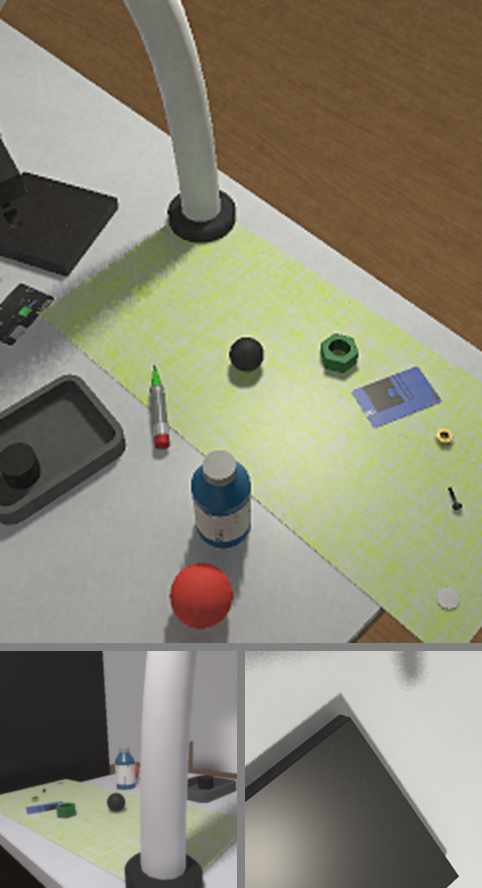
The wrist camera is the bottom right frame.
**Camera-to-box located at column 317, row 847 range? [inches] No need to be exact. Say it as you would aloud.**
seven inches

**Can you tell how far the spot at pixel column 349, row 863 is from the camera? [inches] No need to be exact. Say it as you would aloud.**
seven inches

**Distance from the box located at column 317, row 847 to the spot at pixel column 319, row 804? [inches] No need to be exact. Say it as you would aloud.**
one inch

